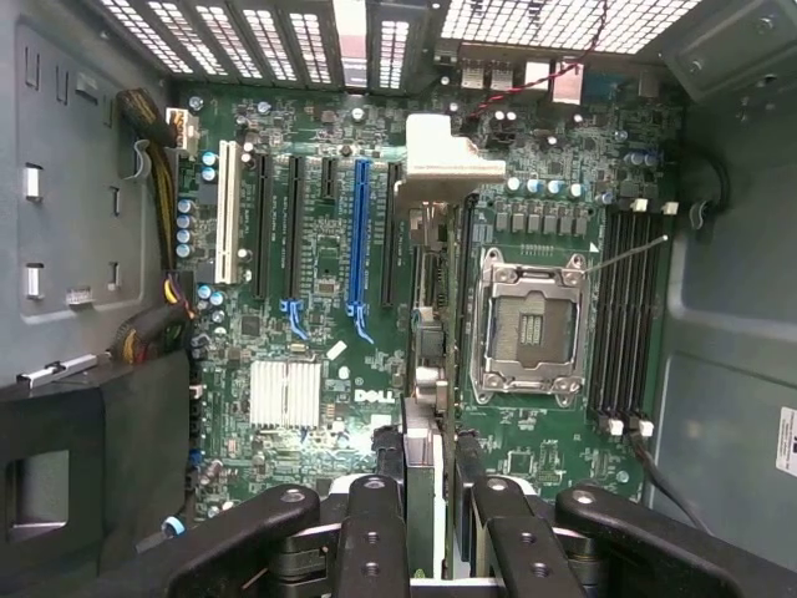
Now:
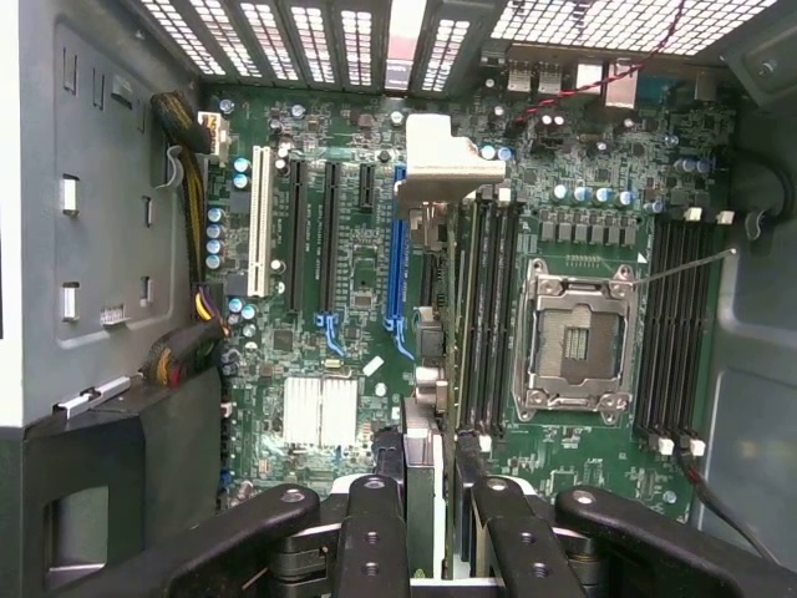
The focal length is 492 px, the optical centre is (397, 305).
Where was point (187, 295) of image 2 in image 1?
[158, 282]
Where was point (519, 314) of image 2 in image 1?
[476, 301]
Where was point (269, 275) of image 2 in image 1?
[237, 264]
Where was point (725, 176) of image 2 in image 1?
[673, 169]
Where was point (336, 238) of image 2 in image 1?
[300, 228]
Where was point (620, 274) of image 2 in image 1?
[573, 263]
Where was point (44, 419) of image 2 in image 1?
[7, 387]
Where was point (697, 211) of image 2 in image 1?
[643, 202]
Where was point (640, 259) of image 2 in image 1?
[592, 249]
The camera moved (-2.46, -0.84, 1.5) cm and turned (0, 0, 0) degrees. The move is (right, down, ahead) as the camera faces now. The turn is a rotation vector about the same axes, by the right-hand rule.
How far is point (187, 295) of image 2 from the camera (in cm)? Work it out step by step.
Match in image 1: (158, 282)
Lens distortion: small
Corrected for the turn = (158, 282) rotated by (0, 0, 0) degrees = (158, 282)
Disparity in x = 158 - 187 = -29 px
Pixels from centre = 158 - 397 = -239 px
Depth = (focal length · move right - pixels from centre · move ahead) / disparity = (492 · (-2.46) - (-239) · 1.5) / (-29) = (-1210.32 - (-358.5)) / (-29) = -851.82 / (-29) = 29.4 cm
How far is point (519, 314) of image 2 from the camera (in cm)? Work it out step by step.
Match in image 1: (476, 301)
Lens distortion: small
Corrected for the turn = (476, 301) rotated by (0, 0, 0) degrees = (476, 301)
Disparity in x = 476 - 519 = -43 px
Pixels from centre = 476 - 397 = 79 px
Depth = (focal length · move right - pixels from centre · move ahead) / disparity = (492 · (-2.46) - 79 · 1.5) / (-43) = (-1210.32 - 118.5) / (-43) = -1328.82 / (-43) = 30.9 cm
